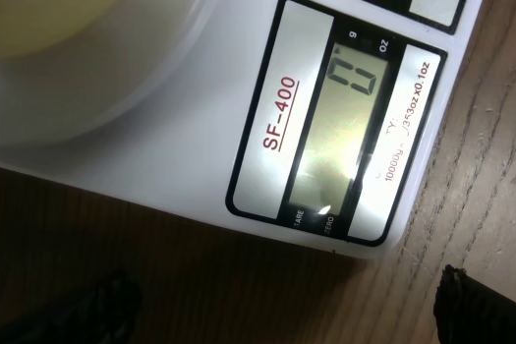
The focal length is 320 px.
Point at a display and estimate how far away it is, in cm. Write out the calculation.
Location: (355, 72)
Endpoints: (315, 210), (361, 52)
Span in pixels = √((361 − 315)² + (210 − 52)²) = 165 px
Physical span ≈ 5.2 cm
Distance = focal length × physical span / span in pixels = 320 × 5.2 / 165 = 10.1 cm
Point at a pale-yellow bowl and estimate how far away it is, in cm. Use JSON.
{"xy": [21, 26], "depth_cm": 7.6}
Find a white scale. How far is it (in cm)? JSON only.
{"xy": [272, 146], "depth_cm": 9.9}
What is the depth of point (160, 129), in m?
0.095
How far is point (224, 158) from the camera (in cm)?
9.8
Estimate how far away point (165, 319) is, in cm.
12.9
